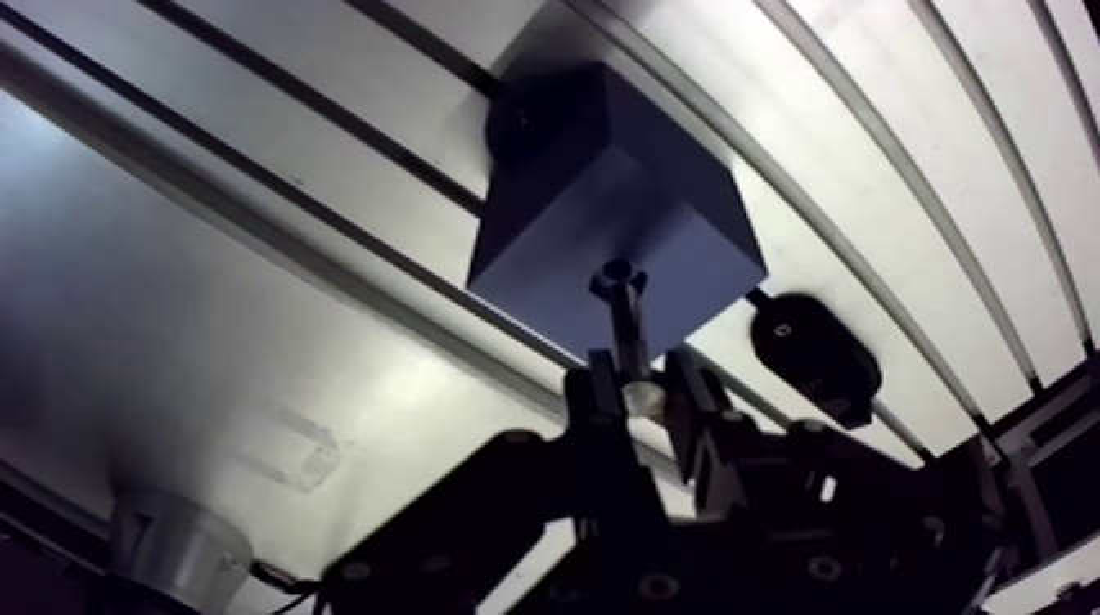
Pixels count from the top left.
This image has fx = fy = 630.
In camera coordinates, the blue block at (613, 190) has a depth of 0.185 m.
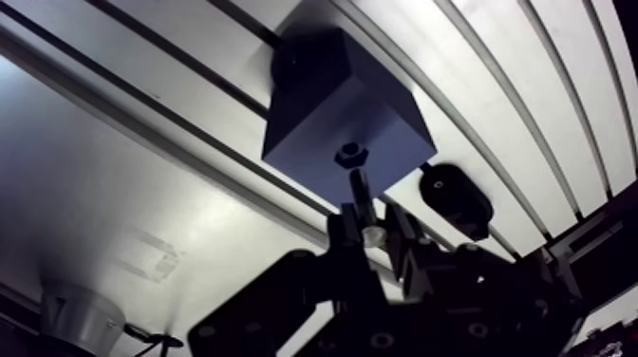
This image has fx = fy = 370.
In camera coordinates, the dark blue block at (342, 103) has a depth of 0.184 m.
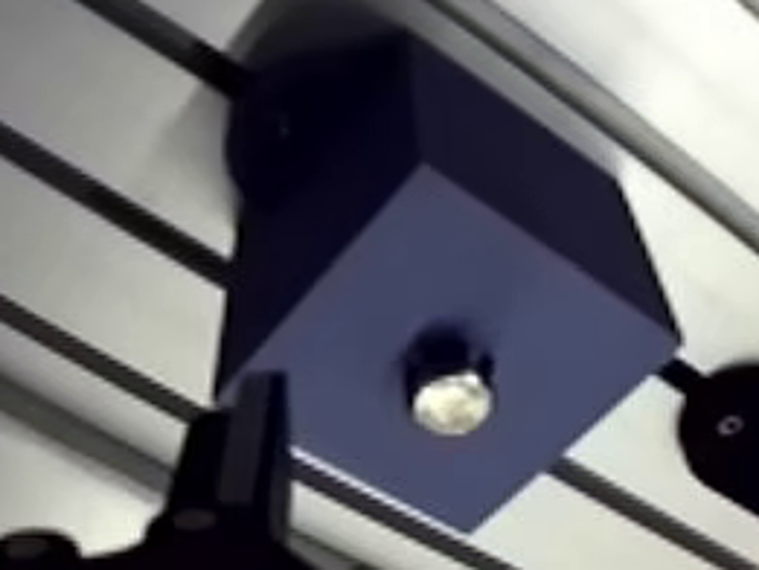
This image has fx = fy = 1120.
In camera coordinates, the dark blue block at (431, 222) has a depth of 0.218 m.
